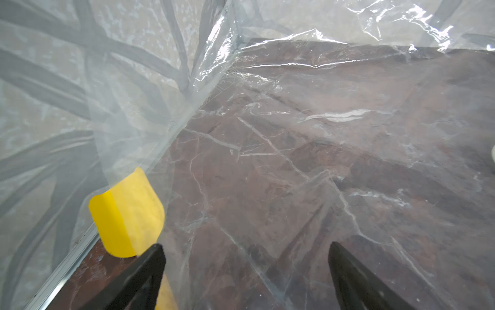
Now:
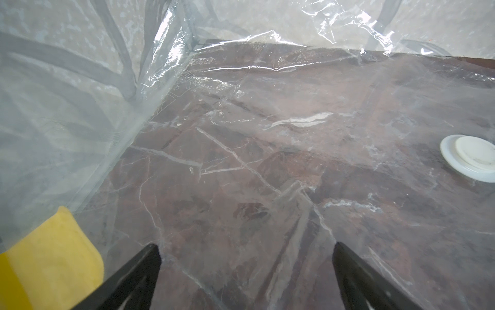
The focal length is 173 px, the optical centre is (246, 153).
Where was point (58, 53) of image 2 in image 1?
[139, 53]
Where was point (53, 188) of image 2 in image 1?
[127, 157]
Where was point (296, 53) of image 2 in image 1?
[337, 50]
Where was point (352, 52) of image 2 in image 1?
[400, 49]
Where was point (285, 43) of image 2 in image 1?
[326, 40]
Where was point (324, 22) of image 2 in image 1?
[370, 19]
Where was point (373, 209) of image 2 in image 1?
[402, 204]
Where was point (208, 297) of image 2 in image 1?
[239, 251]
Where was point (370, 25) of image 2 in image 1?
[424, 20]
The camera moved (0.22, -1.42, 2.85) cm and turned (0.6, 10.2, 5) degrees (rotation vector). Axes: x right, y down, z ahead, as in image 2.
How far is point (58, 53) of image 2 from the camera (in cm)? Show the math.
Match in image 1: (139, 53)
Lens distortion: small, but non-square pixels can throw off triangulation
Depth by eye ≈ 20.7 cm
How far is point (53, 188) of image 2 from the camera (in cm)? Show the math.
Match in image 1: (127, 157)
Lens distortion: small
Without the rotation = (127, 157) rotated by (-0.6, -10.2, -5) degrees = (76, 173)
Shift in x = 76 − 53 = 23 px
Pixels from centre = 76 − 246 = -170 px
Depth = (focal length × move right − pixels from centre × move ahead) ÷ shift = (173 × 0.22 − (-170) × 2.85) ÷ 23 = (38.06 − (-484.5)) ÷ 23 = 522.56 ÷ 23 = 22.7 cm
